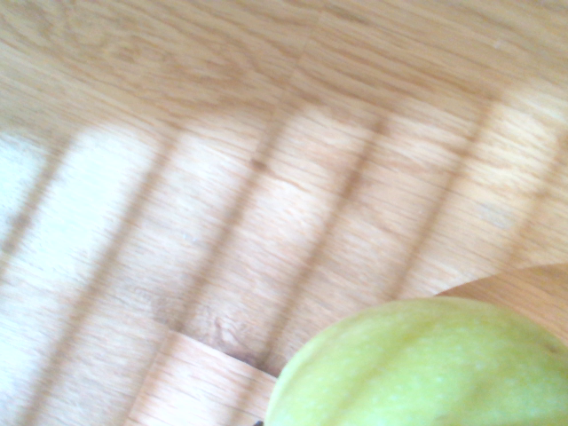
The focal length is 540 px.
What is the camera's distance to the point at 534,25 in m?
0.16

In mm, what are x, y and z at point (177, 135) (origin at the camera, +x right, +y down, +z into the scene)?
(-32, -22, 163)

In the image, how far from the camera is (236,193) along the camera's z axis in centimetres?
16.3

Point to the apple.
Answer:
(423, 365)

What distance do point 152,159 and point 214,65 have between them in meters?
0.03

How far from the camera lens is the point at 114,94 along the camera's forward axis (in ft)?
0.54

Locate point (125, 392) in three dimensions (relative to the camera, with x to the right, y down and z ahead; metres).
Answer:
(-0.048, 0.055, 0.162)

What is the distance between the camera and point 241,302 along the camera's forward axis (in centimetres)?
16.3

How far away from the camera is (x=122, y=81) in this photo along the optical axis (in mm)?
163

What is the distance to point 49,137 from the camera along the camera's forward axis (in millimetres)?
163

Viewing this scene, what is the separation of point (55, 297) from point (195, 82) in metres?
0.08

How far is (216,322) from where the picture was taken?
0.533ft

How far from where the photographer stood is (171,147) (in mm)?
163

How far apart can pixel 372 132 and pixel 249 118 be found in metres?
0.04

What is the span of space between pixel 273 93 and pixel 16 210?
0.09 metres
